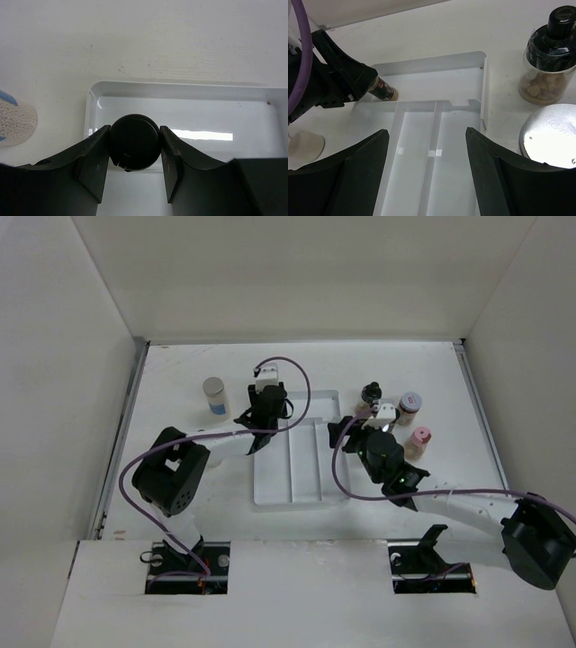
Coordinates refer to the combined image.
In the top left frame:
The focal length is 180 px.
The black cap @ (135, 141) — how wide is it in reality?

3.8 centimeters

